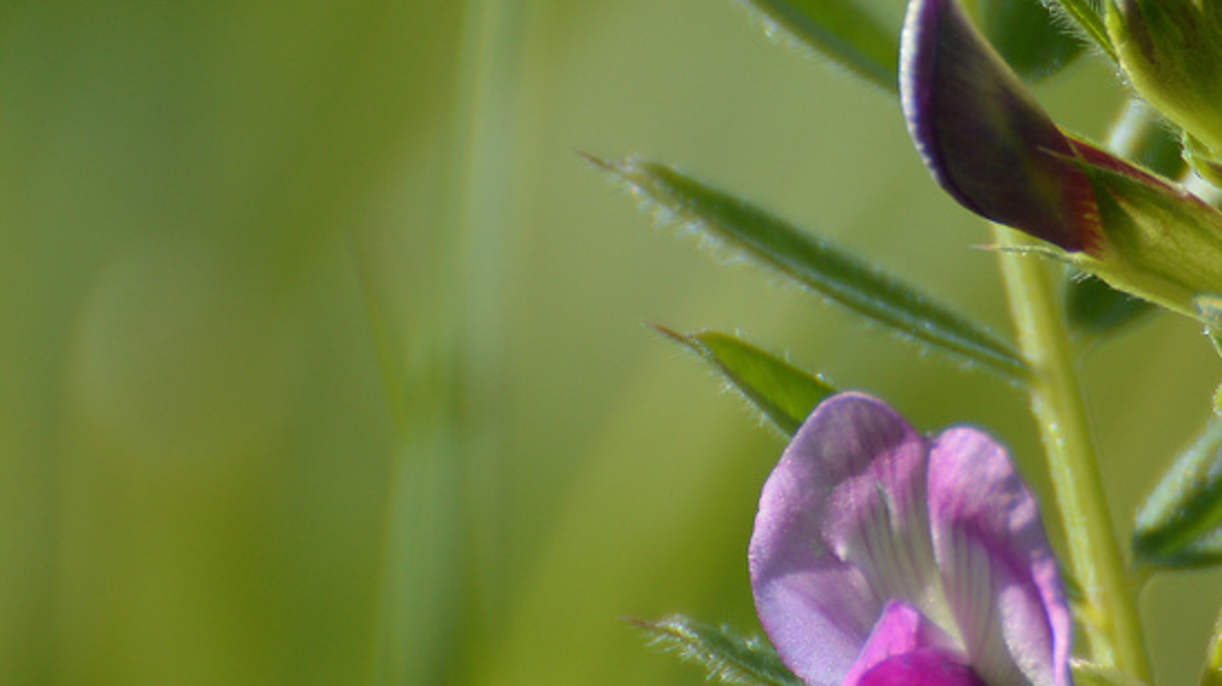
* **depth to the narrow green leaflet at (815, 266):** 13.9 cm
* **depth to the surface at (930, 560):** 12.0 cm
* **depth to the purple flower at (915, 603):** 12.2 cm
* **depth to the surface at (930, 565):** 12.0 cm
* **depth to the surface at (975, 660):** 11.9 cm
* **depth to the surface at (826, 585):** 12.0 cm
